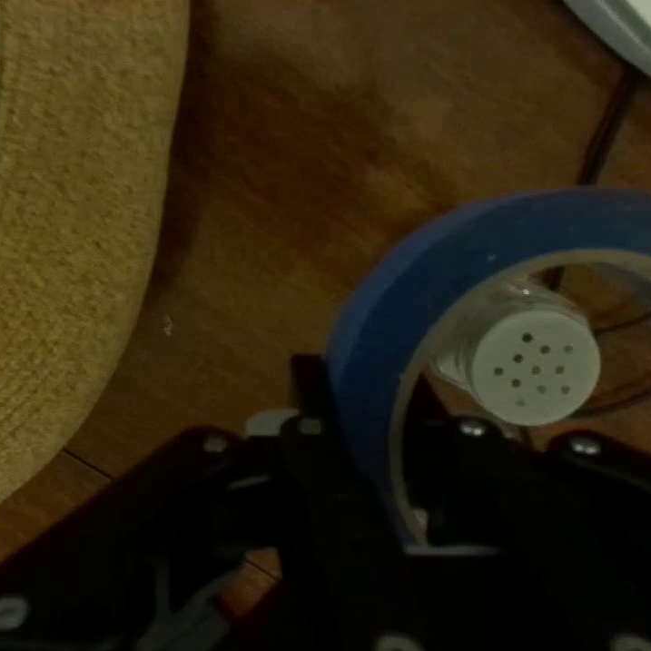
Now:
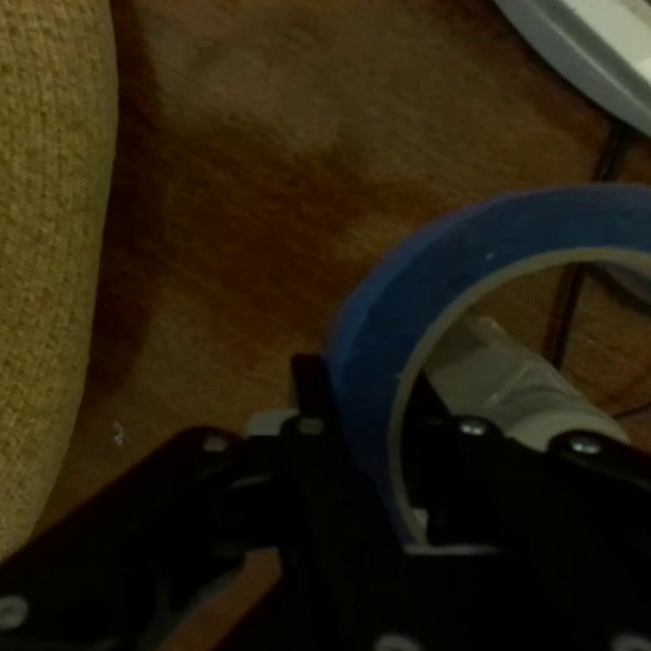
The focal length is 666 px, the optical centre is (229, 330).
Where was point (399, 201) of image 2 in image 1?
[426, 130]
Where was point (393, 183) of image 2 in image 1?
[423, 114]
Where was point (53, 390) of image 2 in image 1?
[131, 270]
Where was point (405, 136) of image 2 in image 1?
[436, 72]
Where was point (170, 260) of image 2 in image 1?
[221, 175]
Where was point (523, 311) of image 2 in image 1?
hidden
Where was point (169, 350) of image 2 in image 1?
[216, 256]
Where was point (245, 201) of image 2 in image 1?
[290, 124]
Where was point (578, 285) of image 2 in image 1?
hidden
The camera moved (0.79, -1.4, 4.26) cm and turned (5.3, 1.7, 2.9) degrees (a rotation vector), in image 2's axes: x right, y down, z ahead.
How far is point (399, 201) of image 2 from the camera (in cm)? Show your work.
Match in image 1: (426, 130)
Lens distortion: small
With the camera's turn undone = (426, 130) rotated by (-5.3, -1.7, -2.9) degrees = (392, 188)
Parallax in y = 188 − 201 = -13 px
Pixels from centre = 188 − 330 = -142 px
Depth = (focal length × move down − pixels from centre × move ahead) ÷ parallax = (666 × (-1.4) − (-142) × 4.26) ÷ (-13) = (-932.4 − (-604.92)) ÷ (-13) = -327.48 ÷ (-13) = 25.2 cm
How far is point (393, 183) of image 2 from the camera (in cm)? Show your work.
Match in image 1: (423, 114)
Lens distortion: small
With the camera's turn undone = (423, 114) rotated by (-5.3, -1.7, -2.9) degrees = (388, 173)
Parallax in y = 173 − 183 = -10 px
Pixels from centre = 173 − 330 = -157 px
Depth = (focal length × move down − pixels from centre × move ahead) ÷ parallax = (666 × (-1.4) − (-157) × 4.26) ÷ (-10) = (-932.4 − (-668.82)) ÷ (-10) = -263.58 ÷ (-10) = 26.4 cm
